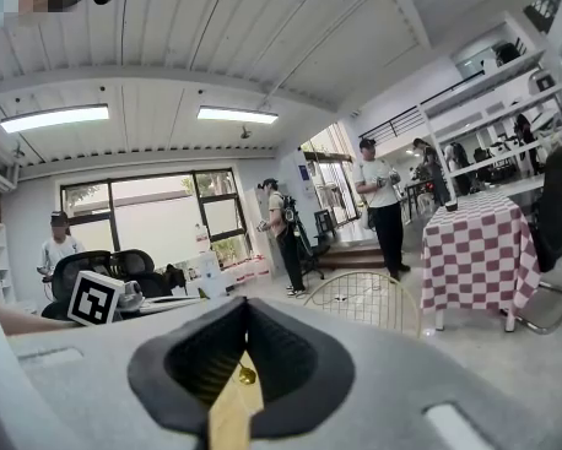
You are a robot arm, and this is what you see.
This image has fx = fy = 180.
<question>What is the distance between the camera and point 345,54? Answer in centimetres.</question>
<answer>That's 198.9 centimetres.</answer>
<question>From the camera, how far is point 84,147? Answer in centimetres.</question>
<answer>It's 176.5 centimetres away.</answer>
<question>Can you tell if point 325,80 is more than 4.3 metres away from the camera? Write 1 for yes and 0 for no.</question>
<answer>0</answer>
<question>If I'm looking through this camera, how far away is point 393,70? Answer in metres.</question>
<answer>Depth: 2.342 metres.</answer>
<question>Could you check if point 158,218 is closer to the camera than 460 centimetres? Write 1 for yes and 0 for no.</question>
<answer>1</answer>
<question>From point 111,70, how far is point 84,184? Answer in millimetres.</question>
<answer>About 2465 millimetres, straight-line.</answer>
